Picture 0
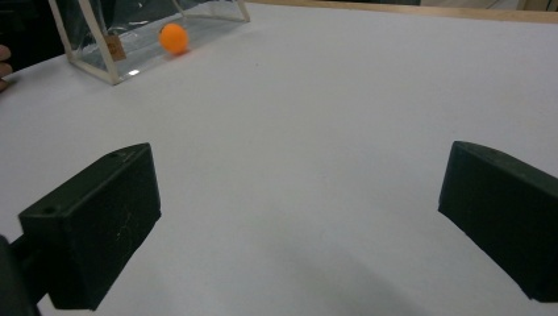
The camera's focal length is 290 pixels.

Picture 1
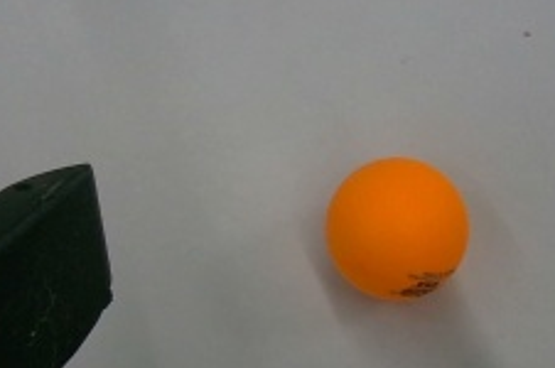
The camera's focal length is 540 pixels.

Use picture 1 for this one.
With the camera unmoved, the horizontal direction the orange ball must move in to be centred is left.
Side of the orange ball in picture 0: left.
